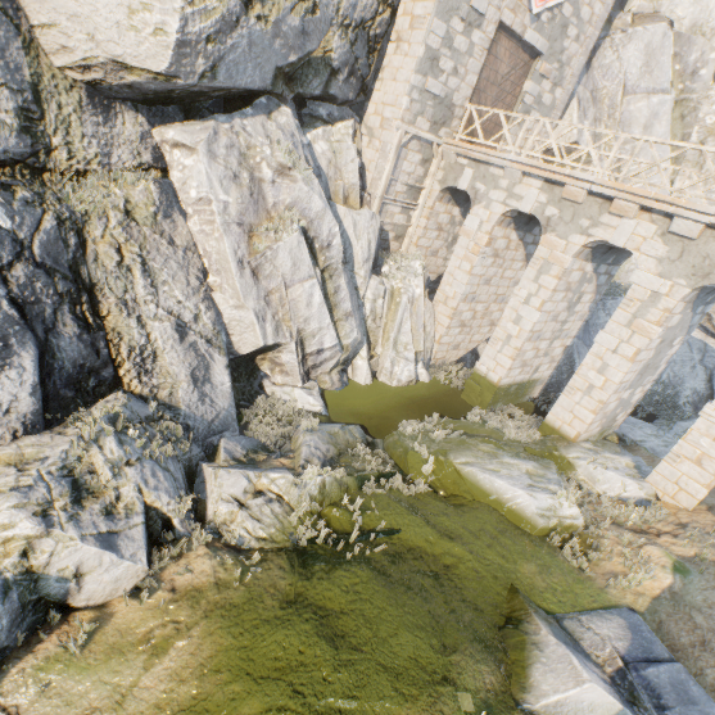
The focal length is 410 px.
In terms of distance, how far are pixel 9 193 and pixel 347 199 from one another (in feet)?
32.5

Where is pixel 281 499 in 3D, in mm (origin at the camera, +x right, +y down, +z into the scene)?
(-1588, 2943, 8459)

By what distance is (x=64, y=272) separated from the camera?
26.7ft

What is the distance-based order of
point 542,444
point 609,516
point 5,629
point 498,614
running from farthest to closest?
point 542,444 → point 609,516 → point 498,614 → point 5,629

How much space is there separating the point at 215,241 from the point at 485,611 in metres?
10.2

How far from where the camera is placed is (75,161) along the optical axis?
878 centimetres

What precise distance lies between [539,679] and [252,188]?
12209mm

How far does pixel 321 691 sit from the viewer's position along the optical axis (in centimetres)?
559

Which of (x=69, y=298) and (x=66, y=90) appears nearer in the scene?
(x=69, y=298)

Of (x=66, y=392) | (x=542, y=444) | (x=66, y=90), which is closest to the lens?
(x=66, y=392)

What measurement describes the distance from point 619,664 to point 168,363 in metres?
10.5

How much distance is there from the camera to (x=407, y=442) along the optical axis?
1150 centimetres

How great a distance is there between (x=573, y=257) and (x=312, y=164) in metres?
8.56

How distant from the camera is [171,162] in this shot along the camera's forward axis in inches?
412

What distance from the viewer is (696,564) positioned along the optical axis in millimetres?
9248

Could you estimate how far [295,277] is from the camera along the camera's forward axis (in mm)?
11961

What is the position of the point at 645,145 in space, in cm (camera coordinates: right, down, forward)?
(1458, -1080, 2155)

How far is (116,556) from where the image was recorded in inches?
253

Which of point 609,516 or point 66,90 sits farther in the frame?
point 609,516

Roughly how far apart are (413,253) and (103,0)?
12.0 m

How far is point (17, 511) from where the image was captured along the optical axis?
5705 millimetres

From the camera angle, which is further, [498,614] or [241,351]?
[241,351]

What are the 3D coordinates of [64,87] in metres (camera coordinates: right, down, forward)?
(-6.52, -5.99, 8.77)
